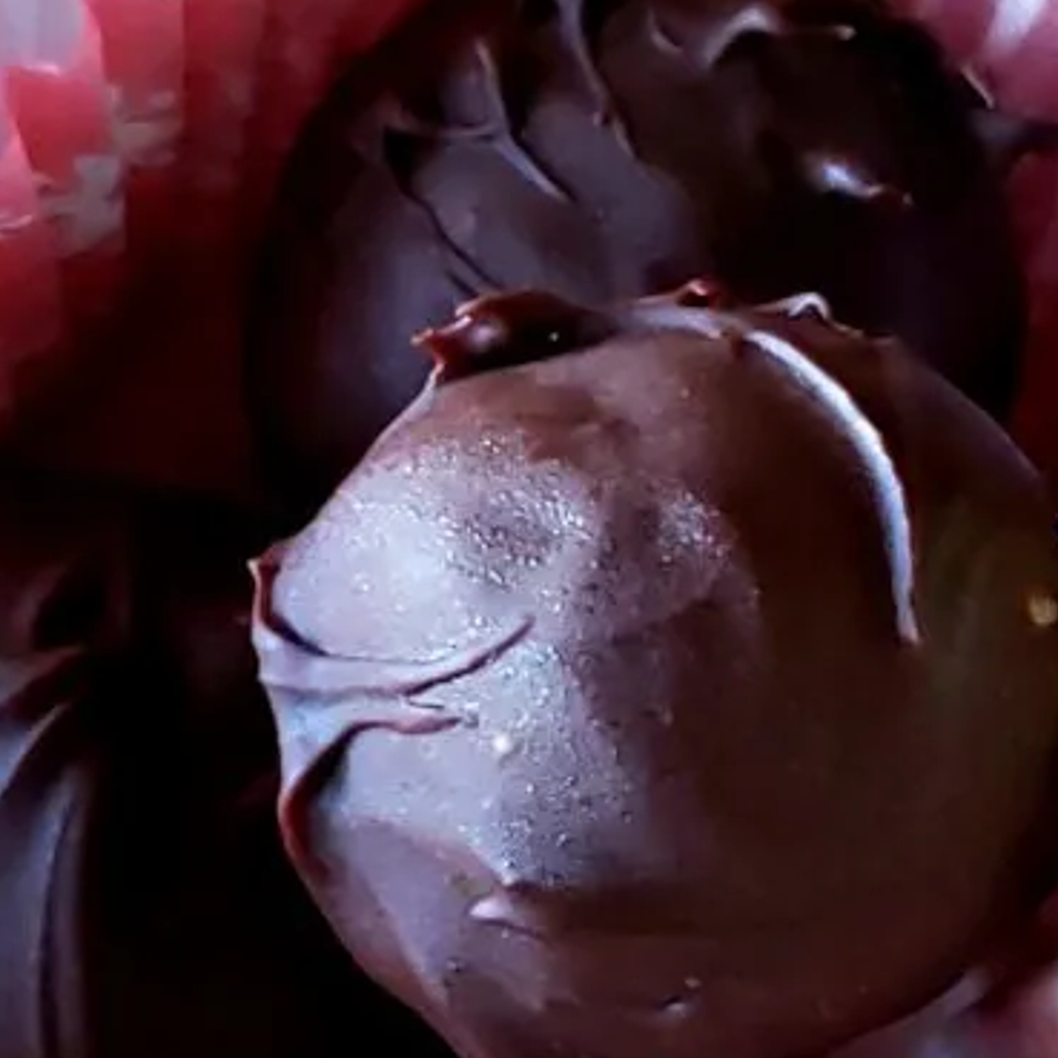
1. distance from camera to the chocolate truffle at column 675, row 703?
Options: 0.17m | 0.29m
0.17m
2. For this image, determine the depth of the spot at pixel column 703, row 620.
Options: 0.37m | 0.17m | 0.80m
0.17m
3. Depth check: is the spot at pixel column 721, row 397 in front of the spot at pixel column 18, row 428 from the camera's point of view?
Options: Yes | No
Yes
